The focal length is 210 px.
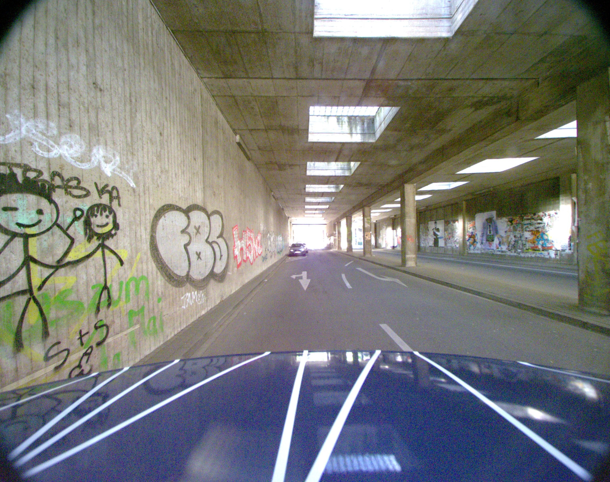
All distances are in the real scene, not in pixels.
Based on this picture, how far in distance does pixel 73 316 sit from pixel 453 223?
23242 mm

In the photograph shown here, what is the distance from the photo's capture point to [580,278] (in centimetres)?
384

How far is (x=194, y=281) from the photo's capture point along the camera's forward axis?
13.7 feet

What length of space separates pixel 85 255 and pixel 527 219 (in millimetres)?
18776

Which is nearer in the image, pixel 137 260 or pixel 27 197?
pixel 27 197

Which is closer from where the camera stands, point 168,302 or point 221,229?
point 168,302

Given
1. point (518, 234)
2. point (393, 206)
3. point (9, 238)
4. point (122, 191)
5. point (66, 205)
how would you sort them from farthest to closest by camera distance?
point (393, 206) → point (518, 234) → point (122, 191) → point (66, 205) → point (9, 238)

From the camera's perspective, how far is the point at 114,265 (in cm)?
241

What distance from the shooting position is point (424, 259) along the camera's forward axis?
16.7 metres

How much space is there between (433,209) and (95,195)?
985 inches

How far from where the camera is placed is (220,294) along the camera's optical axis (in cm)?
537

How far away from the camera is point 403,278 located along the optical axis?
8.74 m

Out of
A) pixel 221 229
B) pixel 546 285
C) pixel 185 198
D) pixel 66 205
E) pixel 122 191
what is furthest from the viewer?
pixel 546 285

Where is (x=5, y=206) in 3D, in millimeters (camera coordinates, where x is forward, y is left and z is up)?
(1526, 2141, 261)

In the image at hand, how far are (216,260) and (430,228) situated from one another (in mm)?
23426

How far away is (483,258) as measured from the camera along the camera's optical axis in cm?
1577

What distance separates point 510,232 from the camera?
545 inches

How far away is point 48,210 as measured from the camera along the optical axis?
1799 mm

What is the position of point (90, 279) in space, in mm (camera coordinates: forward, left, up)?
(2129, 2150, -363)

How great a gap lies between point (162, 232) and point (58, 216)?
135cm

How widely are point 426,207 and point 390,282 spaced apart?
18.3 m

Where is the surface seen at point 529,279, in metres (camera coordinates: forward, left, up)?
(8.06, -8.39, -1.34)

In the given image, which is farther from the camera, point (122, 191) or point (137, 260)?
point (137, 260)
